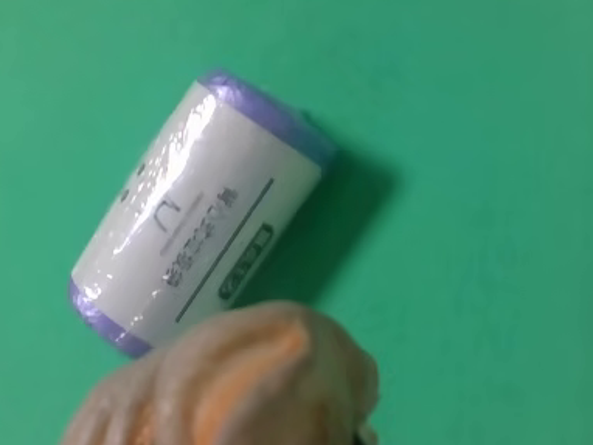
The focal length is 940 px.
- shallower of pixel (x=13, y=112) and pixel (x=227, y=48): pixel (x=227, y=48)
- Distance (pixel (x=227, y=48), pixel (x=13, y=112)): 15.5 centimetres
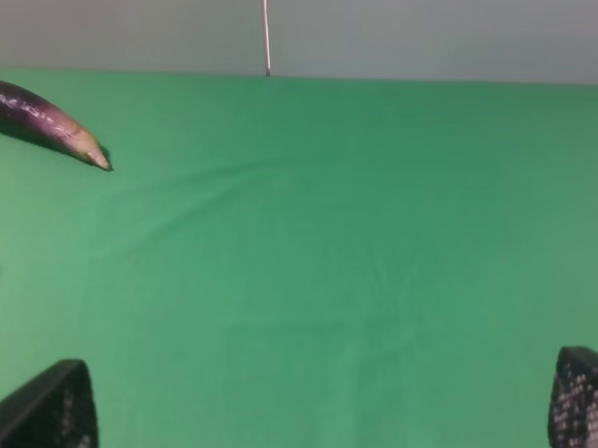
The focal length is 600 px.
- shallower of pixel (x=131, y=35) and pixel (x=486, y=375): pixel (x=486, y=375)
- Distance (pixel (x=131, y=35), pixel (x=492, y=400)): 50.7 centimetres
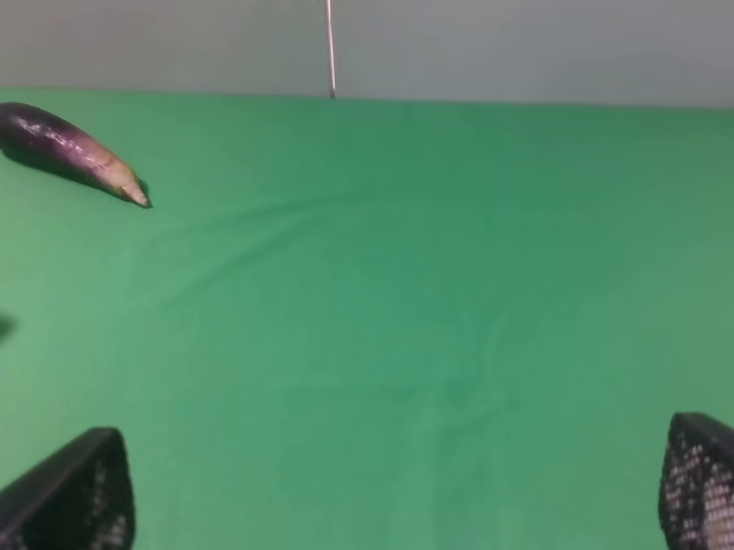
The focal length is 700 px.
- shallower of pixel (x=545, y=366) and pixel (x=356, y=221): pixel (x=545, y=366)
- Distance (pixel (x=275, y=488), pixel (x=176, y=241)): 22.6 centimetres
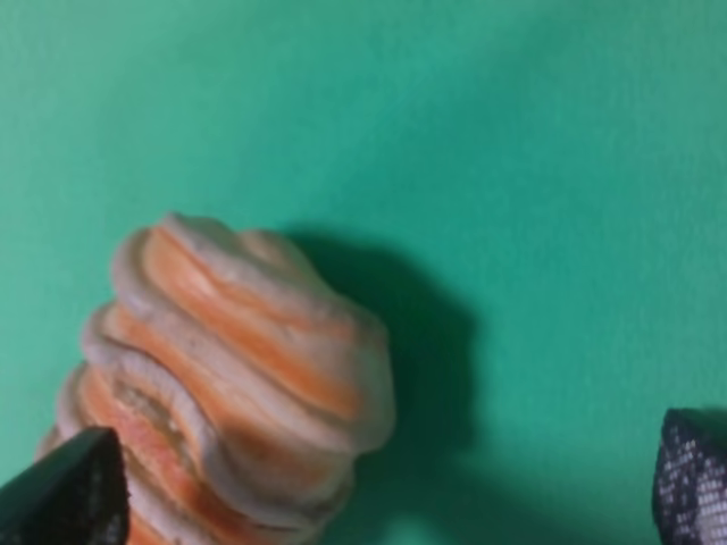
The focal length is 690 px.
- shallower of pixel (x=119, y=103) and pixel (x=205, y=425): pixel (x=205, y=425)
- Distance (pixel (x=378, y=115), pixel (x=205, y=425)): 7.6 centimetres
